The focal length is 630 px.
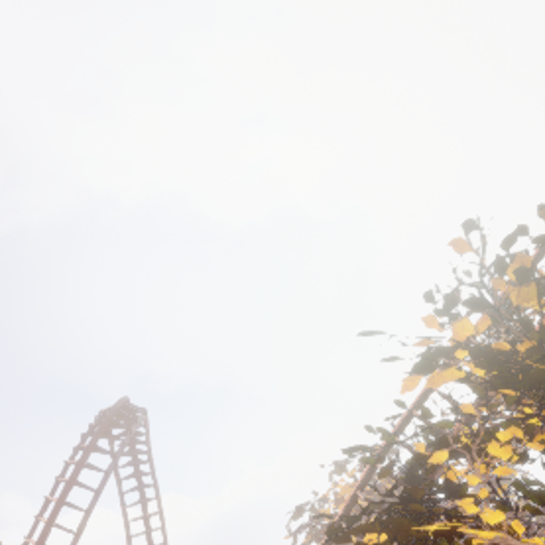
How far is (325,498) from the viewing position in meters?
60.0

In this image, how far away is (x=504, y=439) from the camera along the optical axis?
4.75 metres

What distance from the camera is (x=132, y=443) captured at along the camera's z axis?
40097 millimetres

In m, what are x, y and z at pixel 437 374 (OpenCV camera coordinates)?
(1.29, 0.74, 5.09)

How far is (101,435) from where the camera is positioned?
32.4 meters

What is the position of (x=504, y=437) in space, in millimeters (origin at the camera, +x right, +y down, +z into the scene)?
(1664, 1125, 4738)

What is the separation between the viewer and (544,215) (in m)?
4.84

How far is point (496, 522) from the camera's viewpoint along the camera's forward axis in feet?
16.2

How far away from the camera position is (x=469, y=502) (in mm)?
4876

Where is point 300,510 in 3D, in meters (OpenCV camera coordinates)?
(2.55, 20.13, 60.08)

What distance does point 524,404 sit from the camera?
5.14 meters

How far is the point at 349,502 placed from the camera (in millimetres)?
19657
